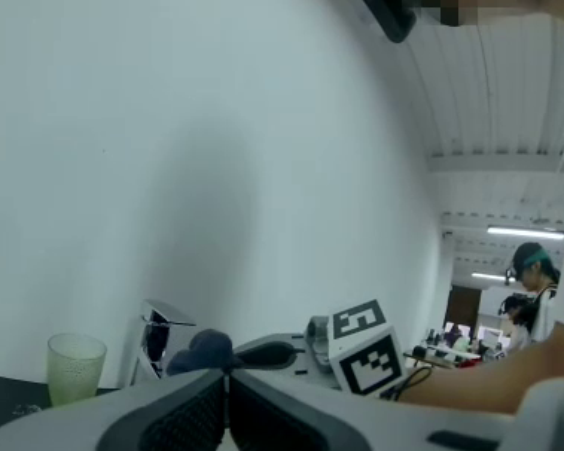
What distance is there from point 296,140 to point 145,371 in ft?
2.073

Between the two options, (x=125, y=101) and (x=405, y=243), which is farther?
(x=405, y=243)

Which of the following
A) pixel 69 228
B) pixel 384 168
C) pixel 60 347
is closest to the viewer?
pixel 60 347

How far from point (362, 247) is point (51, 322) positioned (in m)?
1.014

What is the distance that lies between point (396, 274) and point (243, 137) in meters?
1.318

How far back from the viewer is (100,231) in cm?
26.6

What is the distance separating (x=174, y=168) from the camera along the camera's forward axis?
363 millimetres

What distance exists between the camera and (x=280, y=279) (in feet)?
1.861

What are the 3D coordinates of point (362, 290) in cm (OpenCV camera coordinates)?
(36.5, 28.1, 98.5)

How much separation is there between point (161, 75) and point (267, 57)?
0.332 metres

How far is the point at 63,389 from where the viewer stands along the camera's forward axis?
14.1 centimetres

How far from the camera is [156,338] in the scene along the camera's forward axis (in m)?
0.250

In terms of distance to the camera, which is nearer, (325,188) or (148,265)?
(148,265)

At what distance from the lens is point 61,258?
0.719 ft

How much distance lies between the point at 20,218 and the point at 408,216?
73.16 inches

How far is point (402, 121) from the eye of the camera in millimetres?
1597

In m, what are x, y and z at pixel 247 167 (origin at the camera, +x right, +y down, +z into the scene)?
(-0.072, -0.129, 0.491)

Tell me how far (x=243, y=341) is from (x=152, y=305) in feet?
0.881

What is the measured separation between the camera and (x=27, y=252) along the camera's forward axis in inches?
7.17

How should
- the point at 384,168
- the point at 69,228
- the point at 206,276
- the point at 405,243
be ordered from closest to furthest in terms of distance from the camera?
the point at 69,228 → the point at 206,276 → the point at 384,168 → the point at 405,243

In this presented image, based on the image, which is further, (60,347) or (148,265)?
(148,265)

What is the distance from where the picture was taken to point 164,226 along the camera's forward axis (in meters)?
0.347

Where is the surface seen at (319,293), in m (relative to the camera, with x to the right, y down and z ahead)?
(0.124, 0.215, 0.708)
